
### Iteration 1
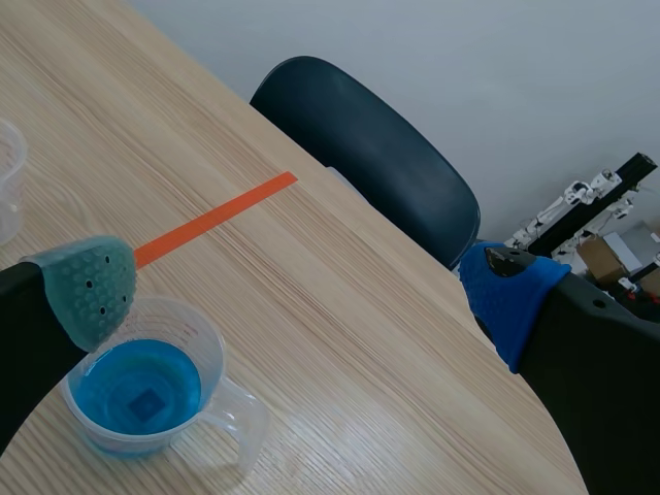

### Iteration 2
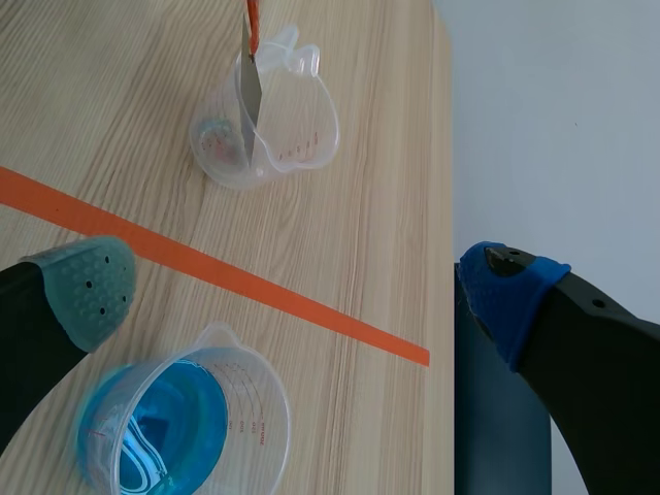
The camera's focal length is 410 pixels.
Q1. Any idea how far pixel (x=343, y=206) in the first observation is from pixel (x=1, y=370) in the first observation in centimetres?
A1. 50.9

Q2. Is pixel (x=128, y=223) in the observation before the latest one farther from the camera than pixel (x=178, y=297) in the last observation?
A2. Yep

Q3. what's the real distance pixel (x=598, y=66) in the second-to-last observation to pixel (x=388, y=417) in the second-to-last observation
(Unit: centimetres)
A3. 140.1

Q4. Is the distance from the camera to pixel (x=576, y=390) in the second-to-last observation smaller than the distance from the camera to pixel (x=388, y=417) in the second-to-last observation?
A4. Yep

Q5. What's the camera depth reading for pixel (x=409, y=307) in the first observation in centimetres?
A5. 50.4

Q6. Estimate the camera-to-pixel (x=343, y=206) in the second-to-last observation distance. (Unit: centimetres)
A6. 57.0

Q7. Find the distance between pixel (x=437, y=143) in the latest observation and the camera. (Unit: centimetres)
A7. 65.5

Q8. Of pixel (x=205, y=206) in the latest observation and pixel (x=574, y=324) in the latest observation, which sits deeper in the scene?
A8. pixel (x=205, y=206) in the latest observation

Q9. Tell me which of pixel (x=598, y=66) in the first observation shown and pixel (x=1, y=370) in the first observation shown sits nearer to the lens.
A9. pixel (x=1, y=370) in the first observation shown

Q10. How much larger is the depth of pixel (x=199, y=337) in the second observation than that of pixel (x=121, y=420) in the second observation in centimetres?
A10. 12.5

